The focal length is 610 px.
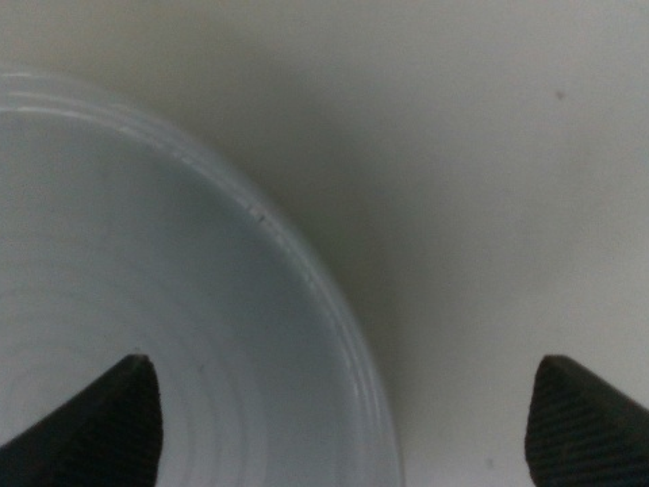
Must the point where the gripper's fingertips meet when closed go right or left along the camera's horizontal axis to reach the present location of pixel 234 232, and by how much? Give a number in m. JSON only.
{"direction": "left", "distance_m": 0.026}

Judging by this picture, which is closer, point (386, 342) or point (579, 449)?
point (579, 449)

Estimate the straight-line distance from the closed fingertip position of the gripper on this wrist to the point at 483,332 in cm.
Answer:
4.3

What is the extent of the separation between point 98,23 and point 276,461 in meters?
0.121

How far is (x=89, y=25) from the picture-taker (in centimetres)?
14.3

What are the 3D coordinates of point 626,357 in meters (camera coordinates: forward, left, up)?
(0.140, -0.068, -0.026)

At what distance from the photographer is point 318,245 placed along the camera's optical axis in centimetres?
14.8

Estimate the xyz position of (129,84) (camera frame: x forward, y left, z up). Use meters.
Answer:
(0.146, 0.047, 0.038)

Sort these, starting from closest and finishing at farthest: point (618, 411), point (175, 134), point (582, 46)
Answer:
point (618, 411), point (582, 46), point (175, 134)

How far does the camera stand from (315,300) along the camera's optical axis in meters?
0.152

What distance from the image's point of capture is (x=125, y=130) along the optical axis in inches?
5.92

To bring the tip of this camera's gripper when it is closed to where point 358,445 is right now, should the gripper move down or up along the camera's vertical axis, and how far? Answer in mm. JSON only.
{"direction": "down", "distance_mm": 20}

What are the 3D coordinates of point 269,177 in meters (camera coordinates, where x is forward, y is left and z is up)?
(0.145, 0.013, 0.016)

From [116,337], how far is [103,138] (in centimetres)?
5.4

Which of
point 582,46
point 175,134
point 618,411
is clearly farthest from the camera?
point 175,134

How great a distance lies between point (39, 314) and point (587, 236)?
0.142 m

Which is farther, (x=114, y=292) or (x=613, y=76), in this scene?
(x=114, y=292)

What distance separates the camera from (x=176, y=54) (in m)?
0.140

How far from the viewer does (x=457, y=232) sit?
140 millimetres

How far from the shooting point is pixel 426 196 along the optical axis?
0.458 feet

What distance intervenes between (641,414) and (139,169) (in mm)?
119

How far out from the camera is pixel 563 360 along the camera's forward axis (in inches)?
4.58

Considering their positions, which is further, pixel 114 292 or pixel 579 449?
pixel 114 292

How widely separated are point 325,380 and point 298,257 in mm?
33

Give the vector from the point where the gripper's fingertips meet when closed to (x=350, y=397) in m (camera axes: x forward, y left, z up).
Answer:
(0.036, -0.003, -0.007)

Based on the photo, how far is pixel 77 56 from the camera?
14.6cm

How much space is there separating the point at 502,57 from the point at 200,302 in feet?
0.306
